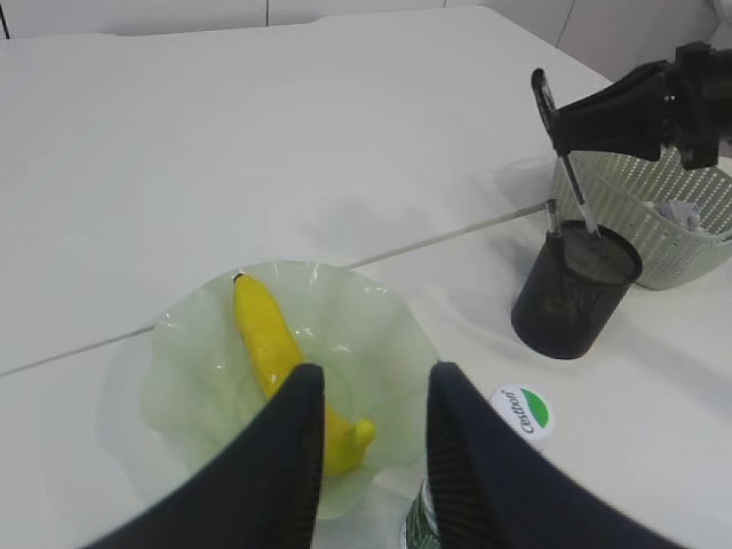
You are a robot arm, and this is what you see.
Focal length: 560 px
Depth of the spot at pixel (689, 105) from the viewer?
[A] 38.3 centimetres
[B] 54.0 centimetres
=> [A] 38.3 centimetres
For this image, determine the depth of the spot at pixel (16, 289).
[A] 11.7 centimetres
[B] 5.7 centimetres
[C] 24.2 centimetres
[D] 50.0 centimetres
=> [D] 50.0 centimetres
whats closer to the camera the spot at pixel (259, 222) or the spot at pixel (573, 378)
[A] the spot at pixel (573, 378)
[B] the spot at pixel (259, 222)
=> [A] the spot at pixel (573, 378)
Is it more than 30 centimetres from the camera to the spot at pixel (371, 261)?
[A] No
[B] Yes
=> [B] Yes
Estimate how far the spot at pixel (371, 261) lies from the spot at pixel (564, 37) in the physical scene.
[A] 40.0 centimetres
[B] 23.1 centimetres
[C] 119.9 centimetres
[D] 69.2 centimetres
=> [C] 119.9 centimetres
